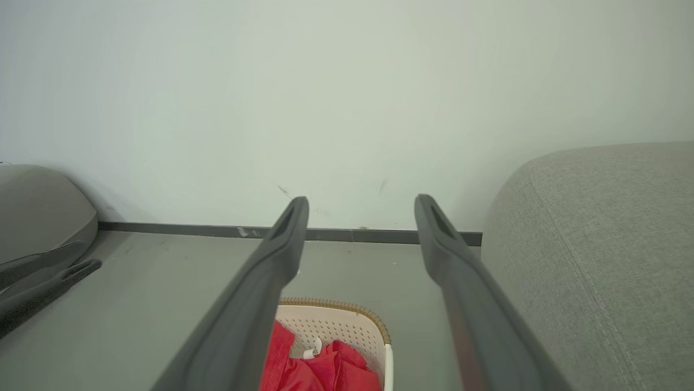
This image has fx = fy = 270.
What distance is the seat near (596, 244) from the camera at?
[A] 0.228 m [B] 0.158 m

A

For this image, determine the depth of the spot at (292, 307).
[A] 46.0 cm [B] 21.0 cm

A

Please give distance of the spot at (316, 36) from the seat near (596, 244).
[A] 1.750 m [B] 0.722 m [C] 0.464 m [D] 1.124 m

C

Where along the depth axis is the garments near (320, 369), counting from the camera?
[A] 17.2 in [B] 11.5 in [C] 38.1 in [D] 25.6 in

A

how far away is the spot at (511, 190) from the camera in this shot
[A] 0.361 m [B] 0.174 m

A

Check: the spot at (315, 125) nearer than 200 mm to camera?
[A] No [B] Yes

A

